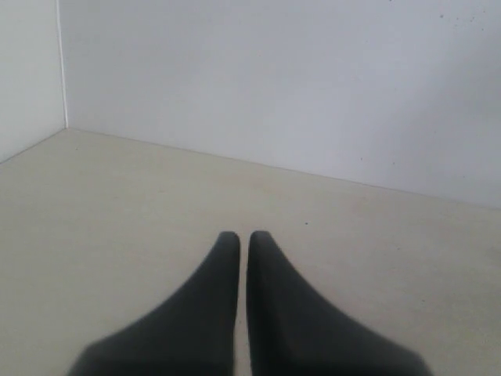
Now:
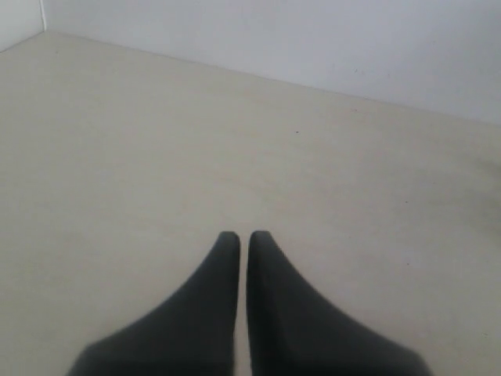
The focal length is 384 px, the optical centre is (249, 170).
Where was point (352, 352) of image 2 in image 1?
on the gripper
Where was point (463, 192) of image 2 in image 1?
[485, 291]
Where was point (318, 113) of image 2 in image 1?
[330, 206]
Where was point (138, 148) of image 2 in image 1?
[154, 248]
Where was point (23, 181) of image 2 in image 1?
[40, 288]
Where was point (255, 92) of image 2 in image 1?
[268, 184]
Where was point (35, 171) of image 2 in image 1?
[52, 277]
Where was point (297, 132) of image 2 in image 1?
[310, 227]
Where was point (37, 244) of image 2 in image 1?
[48, 359]
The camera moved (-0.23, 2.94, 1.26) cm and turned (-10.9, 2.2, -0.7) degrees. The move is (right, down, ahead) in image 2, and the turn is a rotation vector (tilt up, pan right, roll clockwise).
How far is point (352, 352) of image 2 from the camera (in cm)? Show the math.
Match in image 1: it moves with the camera, so can't triangulate
Estimated depth ≈ 5.6 cm
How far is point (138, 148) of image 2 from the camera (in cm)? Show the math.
Match in image 1: (154, 248)
Lens distortion: small
Without the rotation = (154, 248) rotated by (10.9, -2.2, 0.7) degrees = (140, 173)
Disparity in y = 173 - 148 = 25 px
Pixels from centre = 173 - 170 = 3 px
Depth = (focal length × move down - pixels from centre × move ahead) / disparity = (384 × 2.94 - 3 × 1.26) / 25 = (1128.96 - 3.78) / 25 = 1125.18 / 25 = 45.0 cm
